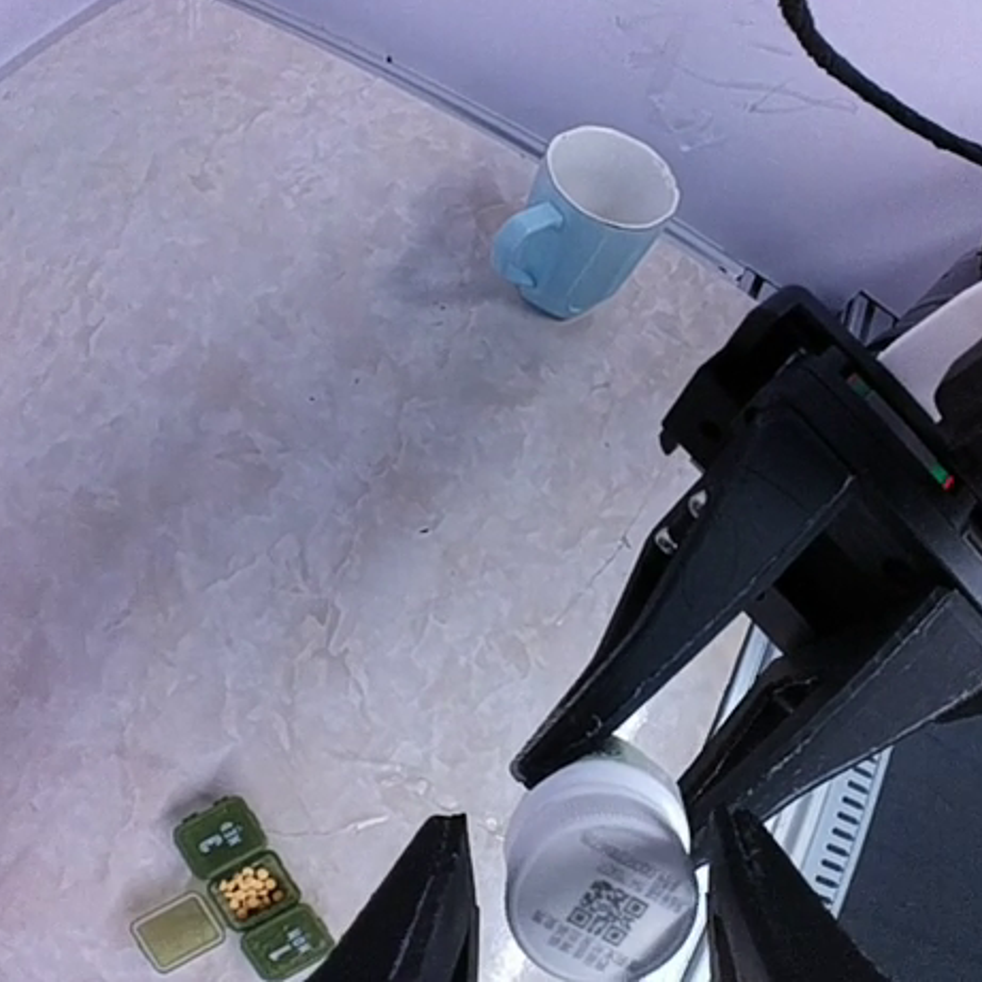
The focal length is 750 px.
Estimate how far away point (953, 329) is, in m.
0.12
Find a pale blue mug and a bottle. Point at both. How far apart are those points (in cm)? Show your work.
Pale blue mug: at (610, 173), depth ≈ 43.9 cm
Bottle: at (601, 891), depth ≈ 8.6 cm
Offset in the image plane ≈ 23.7 cm
Depth offset = 43.9 - 8.6 = 35.3 cm
Distance = √(offset in the image plane² + depth offset²) = √(23.7² + 35.3²) = 42.5 cm
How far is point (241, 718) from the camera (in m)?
0.34
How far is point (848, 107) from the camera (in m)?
0.49
